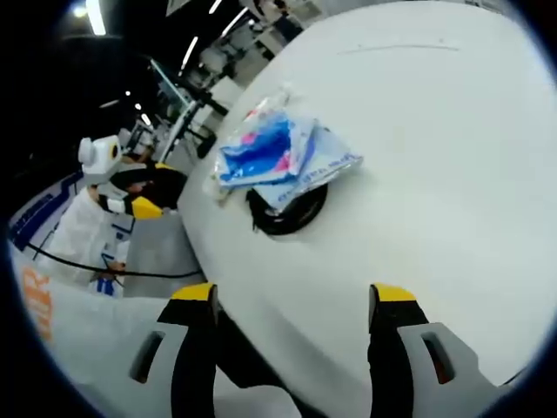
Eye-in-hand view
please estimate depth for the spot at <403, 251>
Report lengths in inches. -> 5.1 inches
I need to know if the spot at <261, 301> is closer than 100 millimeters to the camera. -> no
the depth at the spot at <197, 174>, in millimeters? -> 554 millimeters
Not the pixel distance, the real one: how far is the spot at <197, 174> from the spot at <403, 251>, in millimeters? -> 597 millimeters
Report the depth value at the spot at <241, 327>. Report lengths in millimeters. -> 202 millimeters
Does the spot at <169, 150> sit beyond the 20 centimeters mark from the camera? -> yes
